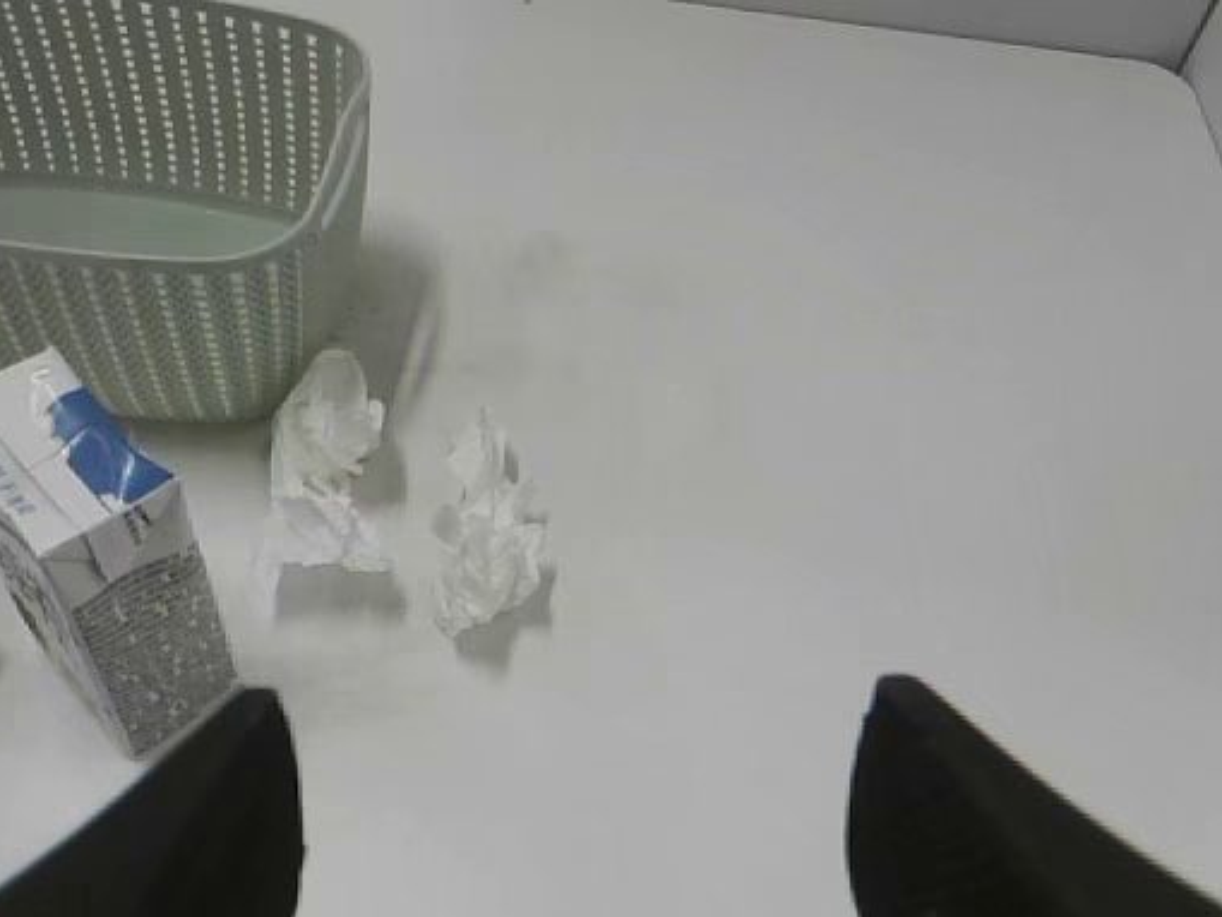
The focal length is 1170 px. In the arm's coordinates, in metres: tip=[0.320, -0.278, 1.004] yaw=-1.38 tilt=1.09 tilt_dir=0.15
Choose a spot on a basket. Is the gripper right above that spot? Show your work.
Basket: pixel (274, 327)
Where the gripper would land: below the image
Offset right in the image: about -0.085 m
Offset up in the image: about 0.241 m
Image right, in the arm's axes = (cos(yaw), sin(yaw)) = (cos(-1.38), sin(-1.38)) = (0.190, -0.982)
Image up, in the arm's axes = (-sin(yaw), cos(yaw)) = (0.982, 0.190)
Move = offset right * image right + offset up * image up = -0.085 * (0.190, -0.982) + 0.241 * (0.982, 0.190) = (0.221, 0.129) m
New position = tip + move = (0.320, -0.278) + (0.221, 0.129) = (0.541, -0.149) m
Length of the move = sqrt(0.221^2 + 0.129^2) = 0.256 m
Lined up (within 0.02 m)? 0.256 >= 0.02, so no
